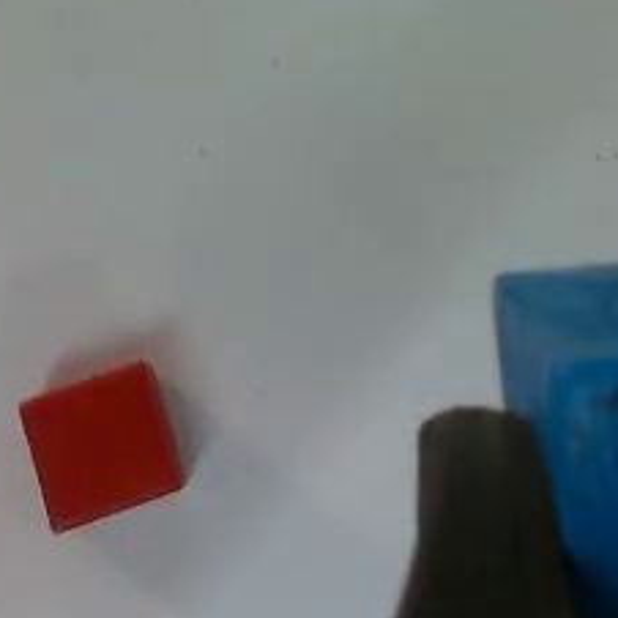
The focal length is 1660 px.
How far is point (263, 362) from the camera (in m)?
0.39
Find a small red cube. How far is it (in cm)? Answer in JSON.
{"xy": [99, 438], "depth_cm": 36.2}
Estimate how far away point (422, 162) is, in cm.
40.3
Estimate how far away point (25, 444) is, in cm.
38.9
